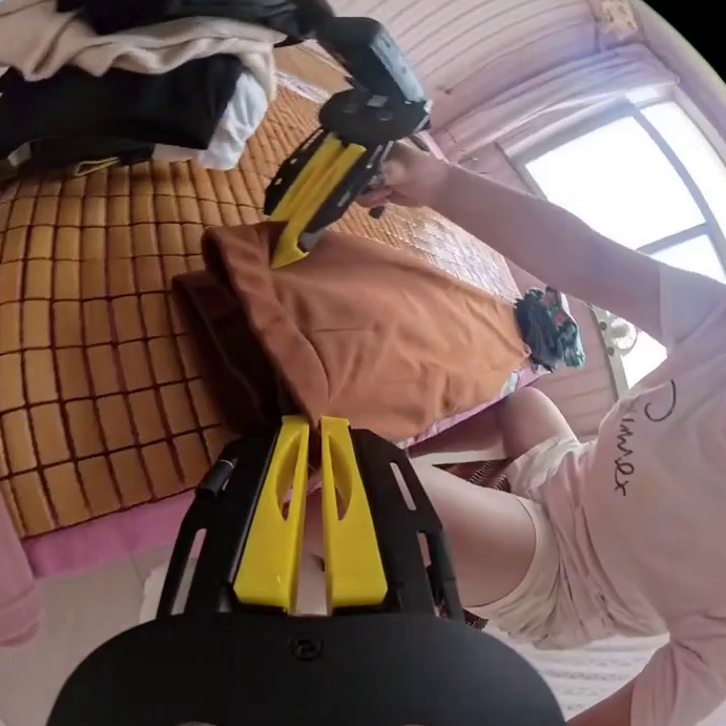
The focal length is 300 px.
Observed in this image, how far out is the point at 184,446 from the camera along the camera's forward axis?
0.190 metres

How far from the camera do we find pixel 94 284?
176 mm

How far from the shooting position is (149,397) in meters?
0.185

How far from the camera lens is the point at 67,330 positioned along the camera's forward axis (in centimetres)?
15.0

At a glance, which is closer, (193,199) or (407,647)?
(407,647)

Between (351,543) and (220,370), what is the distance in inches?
8.10

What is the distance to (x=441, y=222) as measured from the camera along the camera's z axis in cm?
95.0

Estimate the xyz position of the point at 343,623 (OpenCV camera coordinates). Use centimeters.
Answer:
(-0.2, 4.9, 4.2)

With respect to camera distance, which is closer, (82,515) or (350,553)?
(350,553)

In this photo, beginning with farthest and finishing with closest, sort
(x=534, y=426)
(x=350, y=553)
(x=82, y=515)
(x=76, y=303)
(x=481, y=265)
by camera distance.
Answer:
(x=481, y=265) → (x=534, y=426) → (x=76, y=303) → (x=82, y=515) → (x=350, y=553)

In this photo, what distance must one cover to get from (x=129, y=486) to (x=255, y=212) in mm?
331

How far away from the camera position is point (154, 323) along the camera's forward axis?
8.10 inches

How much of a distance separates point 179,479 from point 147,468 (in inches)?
1.01

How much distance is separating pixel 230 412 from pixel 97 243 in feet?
0.662

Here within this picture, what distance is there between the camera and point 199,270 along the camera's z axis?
23.3 centimetres

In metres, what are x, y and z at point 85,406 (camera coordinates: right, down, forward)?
(-0.191, 0.022, 0.146)

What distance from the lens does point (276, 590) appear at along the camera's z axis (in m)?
0.051

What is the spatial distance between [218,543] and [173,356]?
0.646 ft

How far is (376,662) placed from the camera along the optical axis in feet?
0.117

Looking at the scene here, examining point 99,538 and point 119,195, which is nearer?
point 99,538

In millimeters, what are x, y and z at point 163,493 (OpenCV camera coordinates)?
(-143, 91, 168)

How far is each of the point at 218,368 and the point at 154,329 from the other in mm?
63

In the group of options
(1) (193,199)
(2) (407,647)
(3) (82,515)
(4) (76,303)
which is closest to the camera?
(2) (407,647)
